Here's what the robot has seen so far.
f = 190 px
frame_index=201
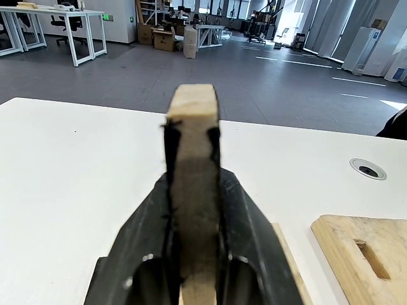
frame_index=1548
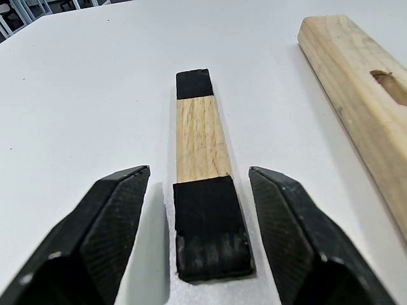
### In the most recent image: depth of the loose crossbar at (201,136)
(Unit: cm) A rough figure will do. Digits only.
11

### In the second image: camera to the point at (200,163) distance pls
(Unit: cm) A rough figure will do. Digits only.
10

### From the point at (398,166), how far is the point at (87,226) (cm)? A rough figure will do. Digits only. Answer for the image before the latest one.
53

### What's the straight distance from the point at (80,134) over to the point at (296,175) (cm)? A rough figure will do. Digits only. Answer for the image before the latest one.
36

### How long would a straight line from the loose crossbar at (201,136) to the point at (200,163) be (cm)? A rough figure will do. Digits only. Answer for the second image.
2

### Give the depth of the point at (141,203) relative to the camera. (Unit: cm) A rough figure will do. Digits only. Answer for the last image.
8

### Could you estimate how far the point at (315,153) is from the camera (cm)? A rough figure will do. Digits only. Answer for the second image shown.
11

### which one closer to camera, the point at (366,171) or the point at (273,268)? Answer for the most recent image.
point at (273,268)

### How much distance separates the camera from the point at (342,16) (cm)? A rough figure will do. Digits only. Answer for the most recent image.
16

